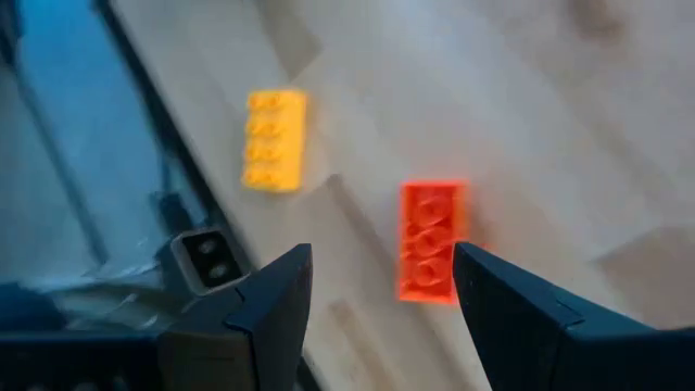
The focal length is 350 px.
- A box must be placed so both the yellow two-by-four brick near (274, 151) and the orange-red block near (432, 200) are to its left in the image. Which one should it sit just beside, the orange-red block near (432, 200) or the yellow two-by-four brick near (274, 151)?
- the orange-red block
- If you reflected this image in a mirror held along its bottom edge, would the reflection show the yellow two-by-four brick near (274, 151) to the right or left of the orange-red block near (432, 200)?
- left
